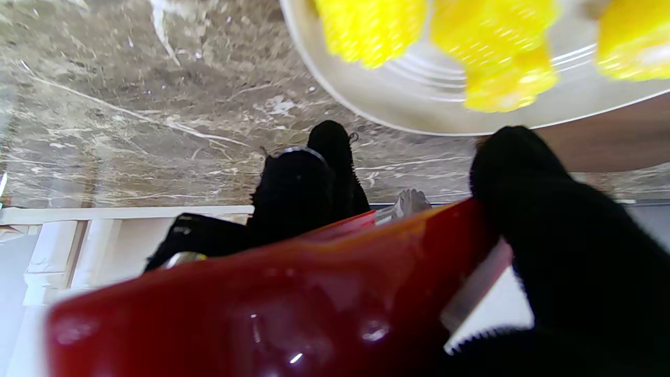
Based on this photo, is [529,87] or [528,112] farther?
[528,112]

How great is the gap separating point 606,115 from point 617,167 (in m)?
0.18

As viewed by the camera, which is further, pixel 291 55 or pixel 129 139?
pixel 129 139

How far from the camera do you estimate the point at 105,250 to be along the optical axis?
0.61 metres

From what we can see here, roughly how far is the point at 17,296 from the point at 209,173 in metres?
0.56

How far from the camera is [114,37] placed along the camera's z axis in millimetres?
171

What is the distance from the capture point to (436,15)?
0.13 metres

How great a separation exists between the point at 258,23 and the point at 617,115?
1.016 feet

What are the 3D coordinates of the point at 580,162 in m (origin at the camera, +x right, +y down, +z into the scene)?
(0.316, -0.031, 0.349)

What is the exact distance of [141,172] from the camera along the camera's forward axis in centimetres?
37.8

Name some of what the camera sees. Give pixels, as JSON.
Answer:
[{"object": "red handle", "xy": [273, 305]}]

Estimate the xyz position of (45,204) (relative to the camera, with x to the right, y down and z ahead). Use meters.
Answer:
(-0.516, 0.033, 0.519)

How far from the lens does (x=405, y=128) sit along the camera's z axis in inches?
8.17

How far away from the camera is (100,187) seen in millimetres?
430

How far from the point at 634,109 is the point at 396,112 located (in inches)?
8.43

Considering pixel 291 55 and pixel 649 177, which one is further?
pixel 649 177

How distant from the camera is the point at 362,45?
11.8 centimetres

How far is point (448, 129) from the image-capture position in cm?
21.6
